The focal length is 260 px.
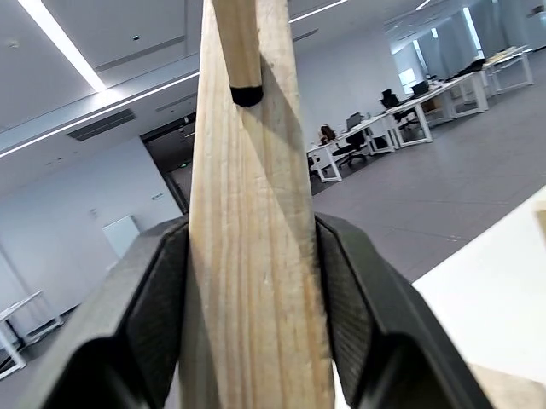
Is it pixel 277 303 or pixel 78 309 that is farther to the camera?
pixel 277 303

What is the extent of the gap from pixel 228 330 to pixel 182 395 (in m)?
0.020

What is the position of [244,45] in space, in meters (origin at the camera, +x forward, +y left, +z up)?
(0.082, 0.008, 0.053)

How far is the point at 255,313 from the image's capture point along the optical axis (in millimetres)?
74

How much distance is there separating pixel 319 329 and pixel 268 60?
0.102 metres

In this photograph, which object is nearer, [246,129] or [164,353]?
[164,353]

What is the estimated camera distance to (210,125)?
0.316 feet

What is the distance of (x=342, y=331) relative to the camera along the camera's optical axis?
6.5cm

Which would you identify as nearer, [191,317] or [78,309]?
[78,309]

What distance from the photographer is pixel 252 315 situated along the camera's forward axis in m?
0.074

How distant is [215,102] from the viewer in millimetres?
100

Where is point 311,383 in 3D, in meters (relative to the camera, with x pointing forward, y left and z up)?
(0.069, -0.011, -0.045)

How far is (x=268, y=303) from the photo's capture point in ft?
0.246

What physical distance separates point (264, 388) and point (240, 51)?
100 millimetres

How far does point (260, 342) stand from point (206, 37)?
124 millimetres

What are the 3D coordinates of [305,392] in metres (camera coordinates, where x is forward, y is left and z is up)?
(0.069, -0.009, -0.048)

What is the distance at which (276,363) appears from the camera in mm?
70

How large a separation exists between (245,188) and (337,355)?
57 millimetres

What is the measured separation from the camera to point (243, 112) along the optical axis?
9.7 cm

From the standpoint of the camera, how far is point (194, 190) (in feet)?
0.290

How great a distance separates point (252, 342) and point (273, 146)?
0.207 feet
